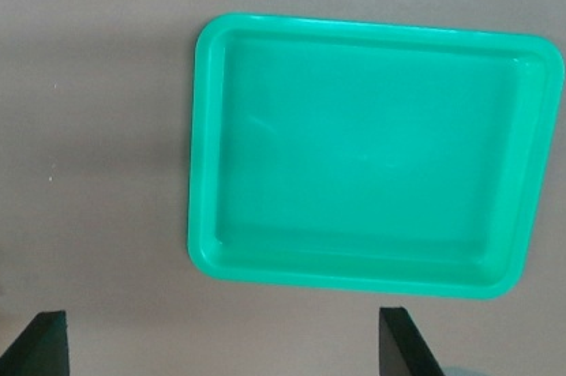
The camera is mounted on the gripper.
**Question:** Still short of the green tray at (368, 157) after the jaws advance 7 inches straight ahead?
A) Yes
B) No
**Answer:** A

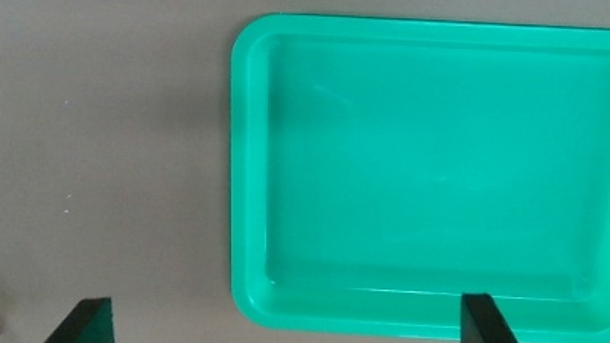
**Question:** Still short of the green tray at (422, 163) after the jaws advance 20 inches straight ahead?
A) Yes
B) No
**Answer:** B

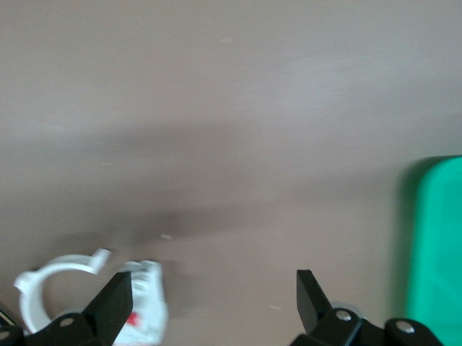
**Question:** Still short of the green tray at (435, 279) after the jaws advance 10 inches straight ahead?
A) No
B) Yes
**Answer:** A

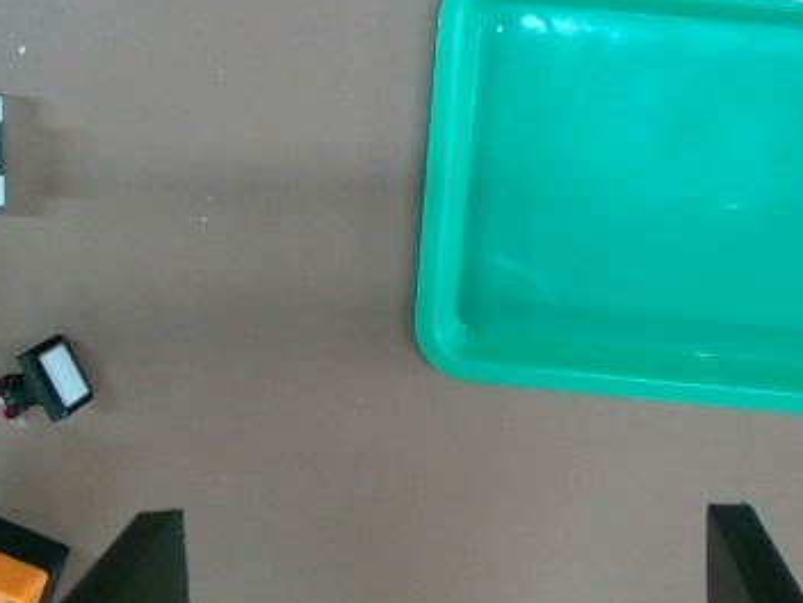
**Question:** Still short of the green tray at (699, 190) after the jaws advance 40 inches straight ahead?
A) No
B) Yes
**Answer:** A

